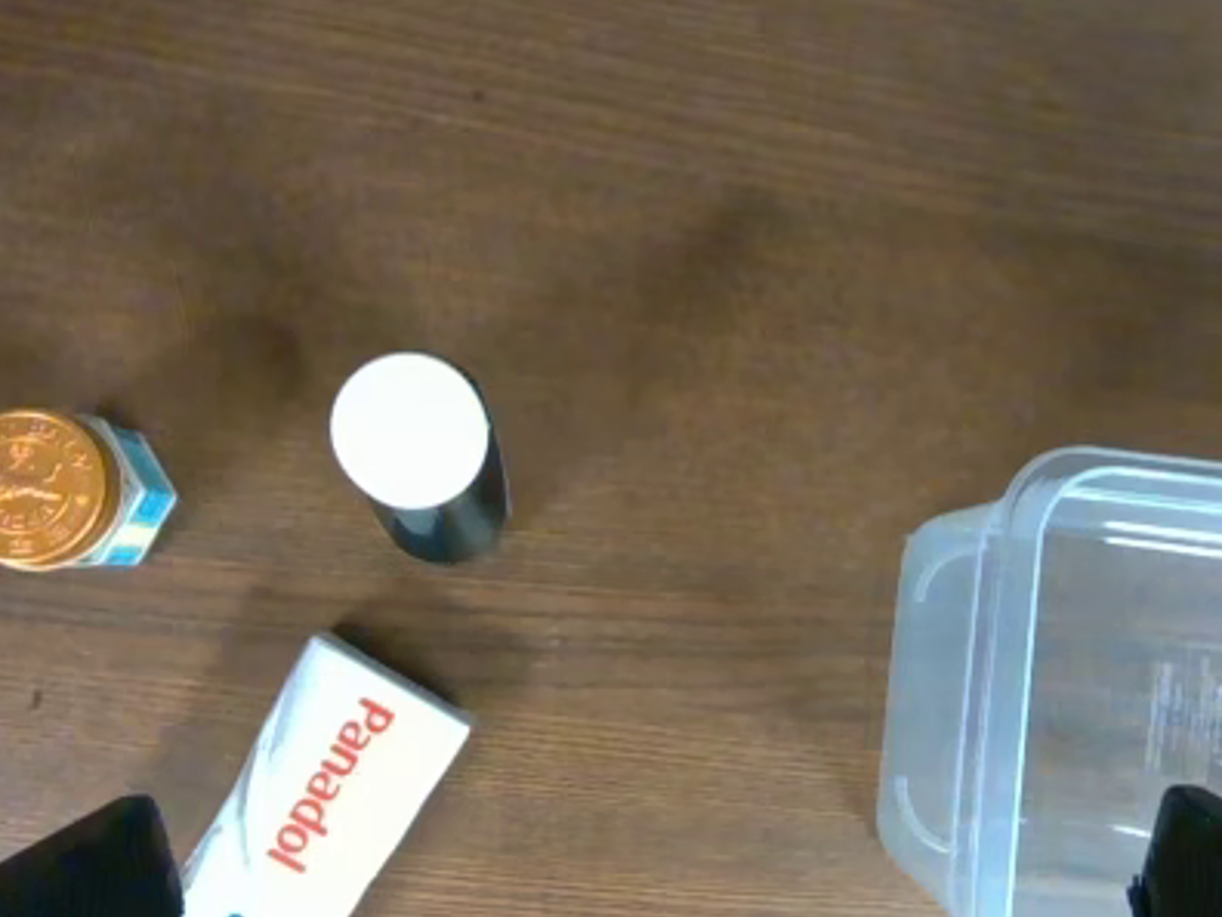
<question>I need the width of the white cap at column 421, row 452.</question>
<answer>I'd say 0.030 m.</answer>
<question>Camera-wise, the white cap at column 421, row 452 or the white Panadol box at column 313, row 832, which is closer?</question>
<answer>It's the white cap.</answer>
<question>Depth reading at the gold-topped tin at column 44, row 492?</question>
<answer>Around 0.243 m.</answer>
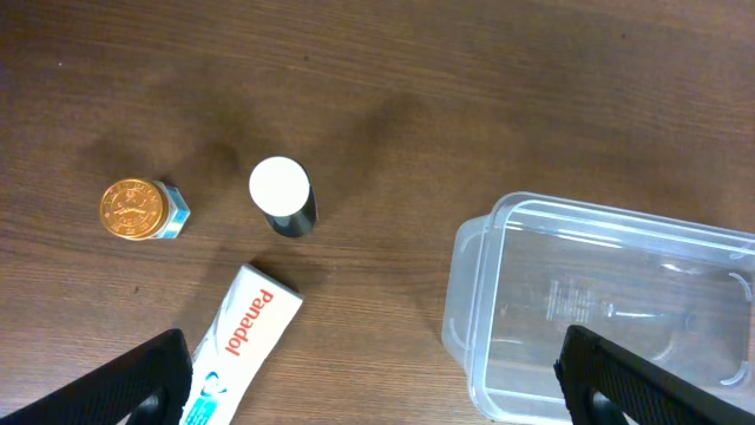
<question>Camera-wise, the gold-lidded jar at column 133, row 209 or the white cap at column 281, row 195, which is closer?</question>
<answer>It's the white cap.</answer>
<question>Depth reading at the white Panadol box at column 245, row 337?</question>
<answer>Around 0.263 m.</answer>
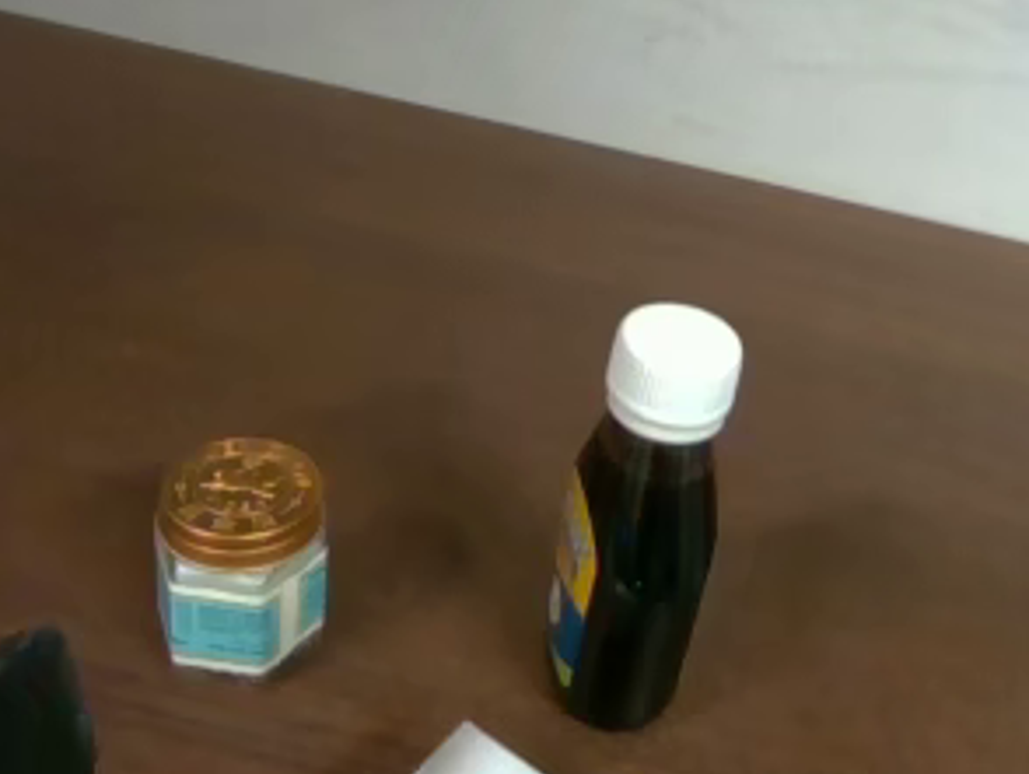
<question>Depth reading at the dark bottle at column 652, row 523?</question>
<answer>Around 0.267 m.</answer>
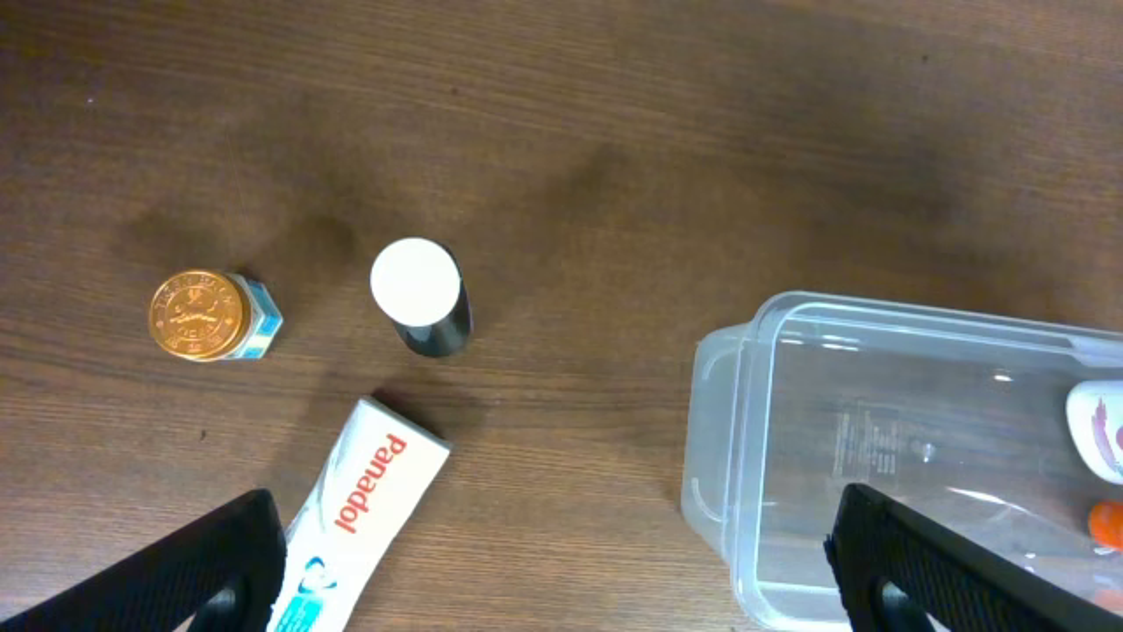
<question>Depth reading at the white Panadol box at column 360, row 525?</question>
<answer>Around 0.262 m.</answer>
